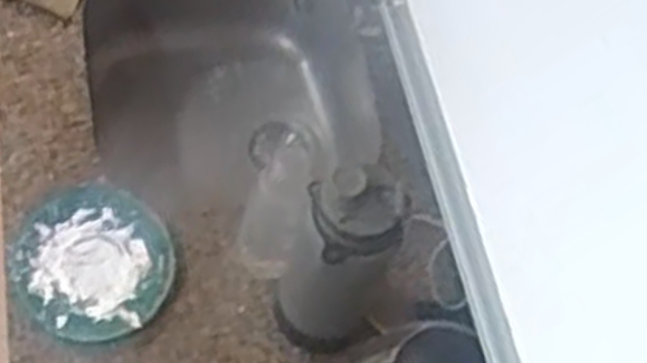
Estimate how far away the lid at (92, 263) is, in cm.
112.8
